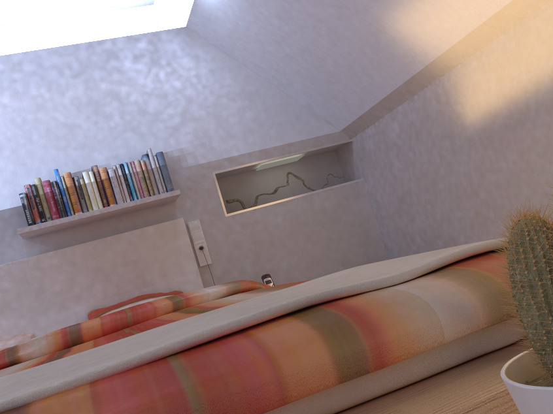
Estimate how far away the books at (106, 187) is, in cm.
340.5
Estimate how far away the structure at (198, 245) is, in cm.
364.1
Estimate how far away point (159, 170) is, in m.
3.429
